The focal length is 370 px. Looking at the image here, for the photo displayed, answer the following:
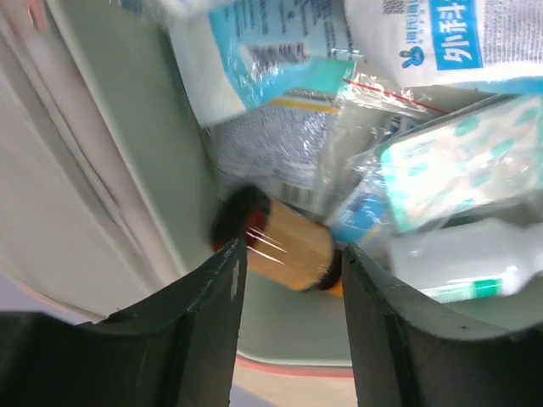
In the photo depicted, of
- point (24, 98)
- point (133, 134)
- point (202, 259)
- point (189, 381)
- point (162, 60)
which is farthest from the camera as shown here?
point (202, 259)

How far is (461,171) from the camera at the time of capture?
0.604 feet

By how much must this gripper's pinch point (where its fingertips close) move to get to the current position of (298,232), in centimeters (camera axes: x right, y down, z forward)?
(0.8, -0.2, 6.5)

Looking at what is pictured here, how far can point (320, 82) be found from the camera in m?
0.180

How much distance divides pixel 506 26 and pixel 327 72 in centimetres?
7.6

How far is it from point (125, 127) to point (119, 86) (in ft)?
0.055

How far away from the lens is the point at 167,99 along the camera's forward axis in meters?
0.188

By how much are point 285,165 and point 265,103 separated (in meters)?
0.036

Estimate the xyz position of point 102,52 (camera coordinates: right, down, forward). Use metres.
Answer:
(-0.065, -0.058, 0.143)

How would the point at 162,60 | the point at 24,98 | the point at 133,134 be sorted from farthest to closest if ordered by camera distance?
1. the point at 162,60
2. the point at 133,134
3. the point at 24,98

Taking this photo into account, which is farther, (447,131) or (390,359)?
(447,131)

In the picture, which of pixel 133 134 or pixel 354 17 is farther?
pixel 133 134

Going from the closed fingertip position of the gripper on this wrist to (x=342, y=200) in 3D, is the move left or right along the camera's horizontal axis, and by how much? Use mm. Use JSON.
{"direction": "right", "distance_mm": 34}

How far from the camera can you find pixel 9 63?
132 millimetres

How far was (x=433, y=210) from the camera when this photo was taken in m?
0.202

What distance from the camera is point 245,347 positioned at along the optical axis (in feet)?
0.769

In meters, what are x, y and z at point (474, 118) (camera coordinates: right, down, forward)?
(0.098, -0.041, 0.171)

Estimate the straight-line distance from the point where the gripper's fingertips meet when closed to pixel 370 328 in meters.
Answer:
0.062

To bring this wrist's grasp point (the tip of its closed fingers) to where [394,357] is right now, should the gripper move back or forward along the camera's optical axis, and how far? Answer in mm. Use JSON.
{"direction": "back", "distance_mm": 79}

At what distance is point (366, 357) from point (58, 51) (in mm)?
141

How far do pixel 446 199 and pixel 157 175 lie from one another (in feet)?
0.498

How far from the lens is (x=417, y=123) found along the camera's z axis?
185 millimetres

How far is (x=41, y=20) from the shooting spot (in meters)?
0.125

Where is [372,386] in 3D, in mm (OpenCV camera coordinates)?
(25, 46, 90)

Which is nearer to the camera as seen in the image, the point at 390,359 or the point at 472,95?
the point at 390,359

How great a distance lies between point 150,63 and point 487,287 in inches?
8.44

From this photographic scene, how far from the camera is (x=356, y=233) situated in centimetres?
23.0
